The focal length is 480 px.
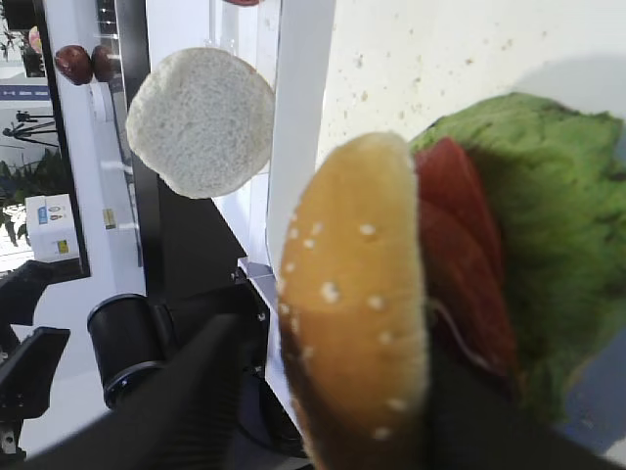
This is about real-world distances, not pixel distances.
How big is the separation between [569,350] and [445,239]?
0.140ft

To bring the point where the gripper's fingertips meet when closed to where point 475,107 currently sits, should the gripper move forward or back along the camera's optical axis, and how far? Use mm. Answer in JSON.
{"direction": "forward", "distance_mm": 34}

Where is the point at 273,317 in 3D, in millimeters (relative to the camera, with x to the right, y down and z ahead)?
(-41, 94, 460)

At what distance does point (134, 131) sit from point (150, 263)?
0.688 meters

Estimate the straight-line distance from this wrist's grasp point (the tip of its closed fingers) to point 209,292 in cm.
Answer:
39.3

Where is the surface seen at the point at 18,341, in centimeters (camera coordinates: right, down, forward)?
(-24.8, 10.1, 40.1)

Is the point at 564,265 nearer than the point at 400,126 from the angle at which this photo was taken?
Yes

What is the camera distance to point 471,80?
0.529ft

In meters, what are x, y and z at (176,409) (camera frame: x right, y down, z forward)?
(-0.022, 0.030, 0.077)

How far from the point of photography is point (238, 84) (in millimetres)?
268

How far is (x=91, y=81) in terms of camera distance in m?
1.104

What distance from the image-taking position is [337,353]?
79mm

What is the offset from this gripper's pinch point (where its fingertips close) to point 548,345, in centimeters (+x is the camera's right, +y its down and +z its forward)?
(6.0, -0.1, 0.5)

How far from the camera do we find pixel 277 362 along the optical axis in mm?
480

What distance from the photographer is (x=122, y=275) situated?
5.584 ft

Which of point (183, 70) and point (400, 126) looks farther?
point (183, 70)

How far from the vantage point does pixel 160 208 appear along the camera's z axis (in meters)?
0.852

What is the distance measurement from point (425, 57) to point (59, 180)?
4.880 m

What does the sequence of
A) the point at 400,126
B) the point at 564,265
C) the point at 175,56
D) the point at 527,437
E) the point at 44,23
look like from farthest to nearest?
the point at 44,23 → the point at 175,56 → the point at 400,126 → the point at 564,265 → the point at 527,437

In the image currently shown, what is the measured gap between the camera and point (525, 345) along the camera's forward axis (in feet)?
0.414

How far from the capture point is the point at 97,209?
5.102 ft

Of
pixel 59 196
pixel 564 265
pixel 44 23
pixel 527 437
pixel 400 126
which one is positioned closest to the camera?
pixel 527 437

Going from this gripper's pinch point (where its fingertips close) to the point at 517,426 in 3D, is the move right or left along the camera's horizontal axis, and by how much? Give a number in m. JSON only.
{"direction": "right", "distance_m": 0.030}

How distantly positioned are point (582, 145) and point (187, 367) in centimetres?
10.3

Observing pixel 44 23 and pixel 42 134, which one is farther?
pixel 42 134

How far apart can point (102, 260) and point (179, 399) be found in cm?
174.9

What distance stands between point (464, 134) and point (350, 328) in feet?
0.287
